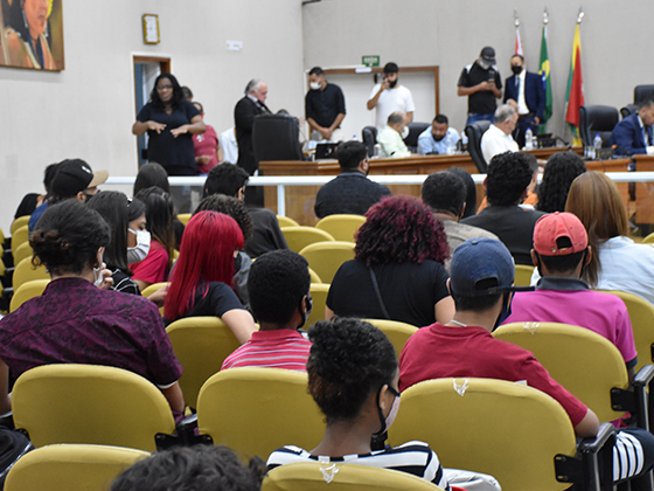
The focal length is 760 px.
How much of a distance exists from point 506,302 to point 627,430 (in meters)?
0.53

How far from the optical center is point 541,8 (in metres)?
11.4

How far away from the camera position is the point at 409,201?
2.64m

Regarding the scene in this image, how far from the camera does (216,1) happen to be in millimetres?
10478

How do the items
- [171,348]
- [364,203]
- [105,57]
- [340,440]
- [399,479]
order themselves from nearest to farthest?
[399,479] < [340,440] < [171,348] < [364,203] < [105,57]

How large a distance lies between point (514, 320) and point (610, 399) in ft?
1.10

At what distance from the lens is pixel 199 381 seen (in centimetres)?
242

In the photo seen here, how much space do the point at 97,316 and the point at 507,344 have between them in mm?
1048

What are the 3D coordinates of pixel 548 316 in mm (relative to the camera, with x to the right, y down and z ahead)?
(638, 204, 2196)

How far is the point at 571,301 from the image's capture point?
85.4 inches

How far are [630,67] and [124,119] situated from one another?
287 inches

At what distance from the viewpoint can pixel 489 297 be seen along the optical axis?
1.83m

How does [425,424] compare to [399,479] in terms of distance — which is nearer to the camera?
[399,479]

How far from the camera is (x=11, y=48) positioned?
25.5 feet

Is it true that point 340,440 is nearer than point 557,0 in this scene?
Yes

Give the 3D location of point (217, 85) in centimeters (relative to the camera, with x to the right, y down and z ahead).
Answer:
(-151, -221, 1060)

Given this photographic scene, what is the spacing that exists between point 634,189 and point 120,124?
650 centimetres

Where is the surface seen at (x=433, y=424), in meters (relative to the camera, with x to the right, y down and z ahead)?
(0.23, 0.38, 1.61)

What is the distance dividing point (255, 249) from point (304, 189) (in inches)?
75.4

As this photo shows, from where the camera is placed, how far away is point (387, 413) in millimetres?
1483

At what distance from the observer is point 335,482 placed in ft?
3.98

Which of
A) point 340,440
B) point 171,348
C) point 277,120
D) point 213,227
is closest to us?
point 340,440

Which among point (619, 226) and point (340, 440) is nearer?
point (340, 440)
